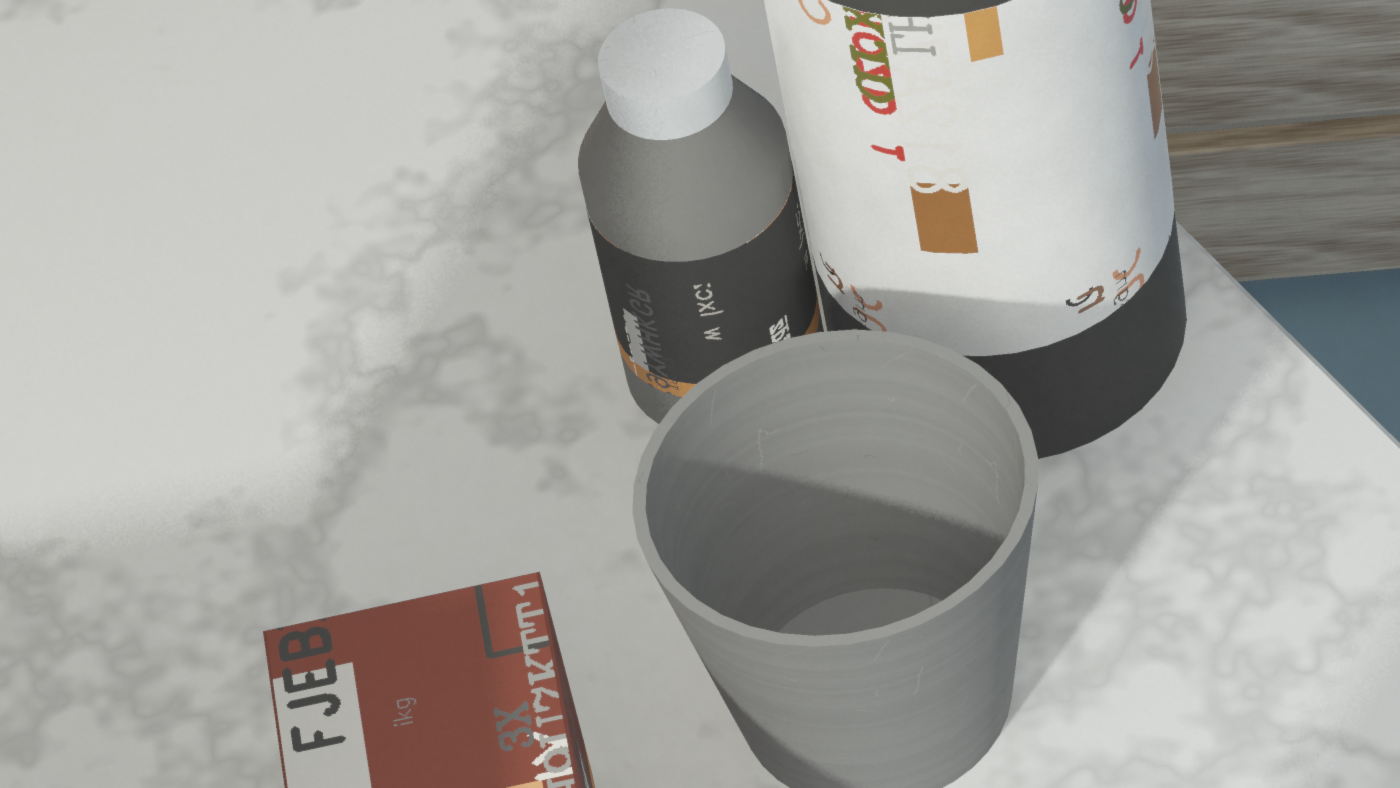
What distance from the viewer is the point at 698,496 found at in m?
1.317

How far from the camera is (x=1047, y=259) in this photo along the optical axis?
52.45 inches

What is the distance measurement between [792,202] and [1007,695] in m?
0.132

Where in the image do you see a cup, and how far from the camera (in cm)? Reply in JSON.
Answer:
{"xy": [847, 541], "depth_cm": 135.0}

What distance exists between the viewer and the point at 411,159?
58.20 inches

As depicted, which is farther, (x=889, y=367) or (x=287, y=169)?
(x=287, y=169)

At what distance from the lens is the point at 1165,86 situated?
2256mm

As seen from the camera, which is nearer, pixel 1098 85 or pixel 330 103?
pixel 1098 85

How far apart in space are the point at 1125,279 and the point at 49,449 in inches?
10.90

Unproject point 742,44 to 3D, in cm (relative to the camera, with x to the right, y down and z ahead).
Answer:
(1.1, -9.1, 148.8)

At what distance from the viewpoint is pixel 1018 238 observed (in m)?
1.324

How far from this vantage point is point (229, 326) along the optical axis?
144.9 cm

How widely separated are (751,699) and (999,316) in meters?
0.117

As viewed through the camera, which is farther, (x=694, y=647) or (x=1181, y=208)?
(x=1181, y=208)

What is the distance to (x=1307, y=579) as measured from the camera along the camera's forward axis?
4.423ft

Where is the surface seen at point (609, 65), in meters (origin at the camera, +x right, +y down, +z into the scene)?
(-0.021, -0.077, 1.336)

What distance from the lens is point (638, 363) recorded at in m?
1.394

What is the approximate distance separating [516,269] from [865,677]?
219mm
